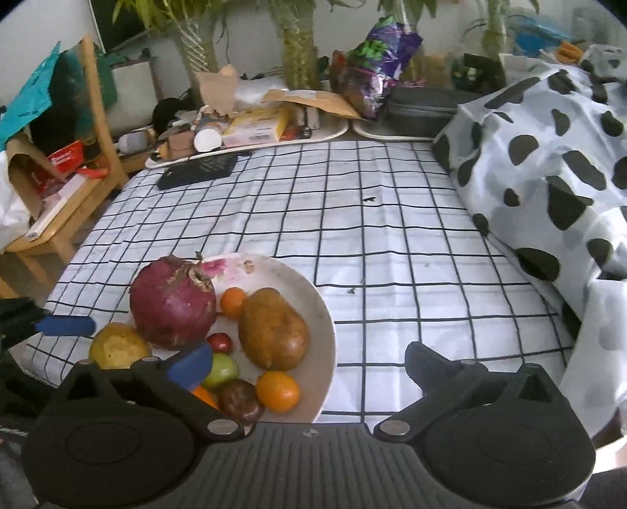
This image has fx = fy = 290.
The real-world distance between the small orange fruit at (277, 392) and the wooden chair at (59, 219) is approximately 824 mm.
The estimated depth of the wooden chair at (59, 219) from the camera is 592 mm.
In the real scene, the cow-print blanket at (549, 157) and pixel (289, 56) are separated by 516 mm, point to point.
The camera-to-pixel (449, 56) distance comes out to 465 mm.
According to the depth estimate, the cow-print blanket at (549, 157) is 257 mm from the camera.
